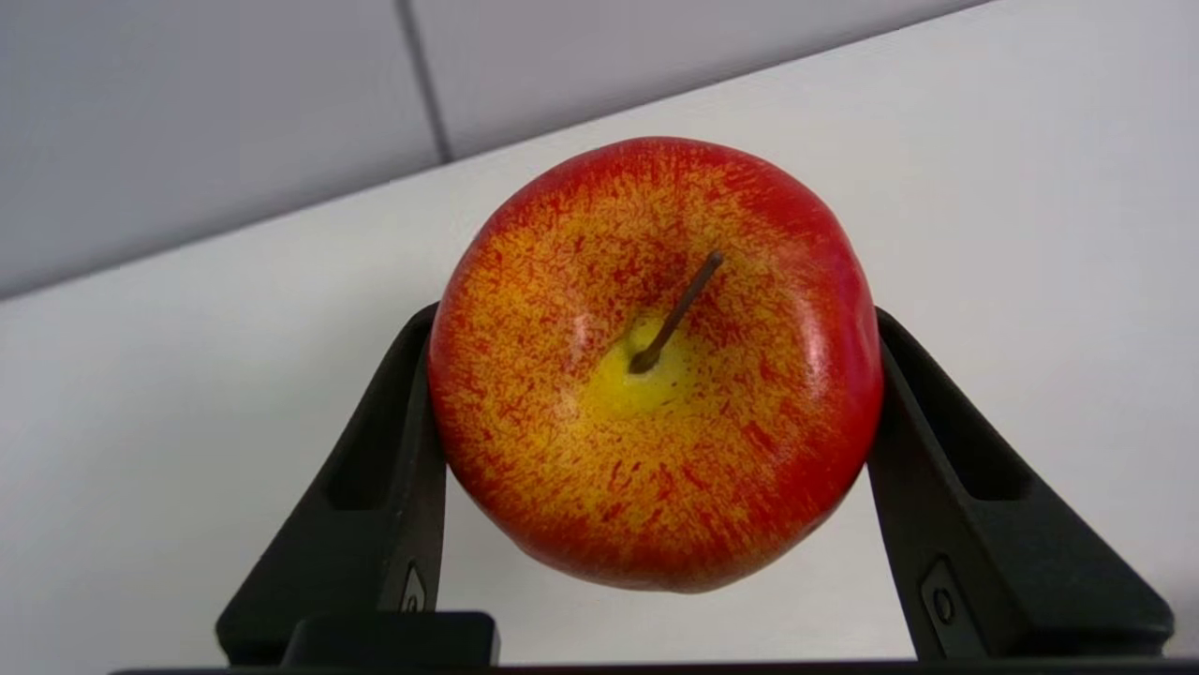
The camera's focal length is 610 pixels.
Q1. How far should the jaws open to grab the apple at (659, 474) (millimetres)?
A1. approx. 66 mm

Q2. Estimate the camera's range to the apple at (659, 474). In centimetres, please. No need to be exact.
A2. approx. 8 cm

